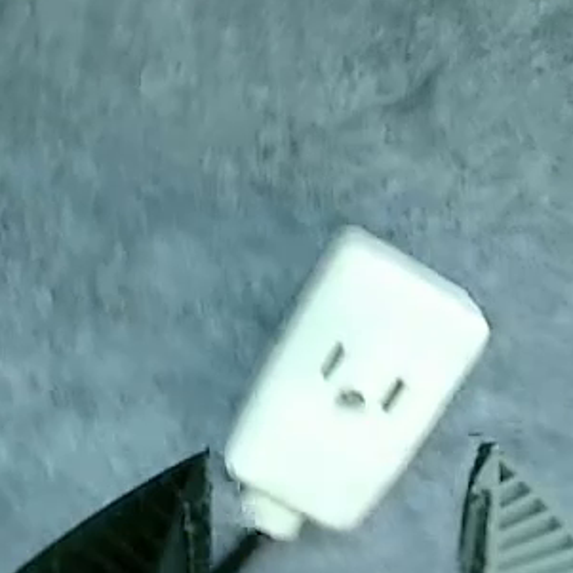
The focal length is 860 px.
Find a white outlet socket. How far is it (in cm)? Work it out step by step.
Pixel: (355, 379)
Edges: (265, 533), (424, 267)
Size in pixels = sqrt((424 - 265)^2 + (533 - 267)^2) = 310 px
True size ≈ 5.9 cm
Depth = focal length * true size / size in pixels = 860 * 5.9 / 310 = 16.4 cm
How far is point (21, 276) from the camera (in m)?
0.17
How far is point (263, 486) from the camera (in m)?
0.16
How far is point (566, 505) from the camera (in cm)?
17.3
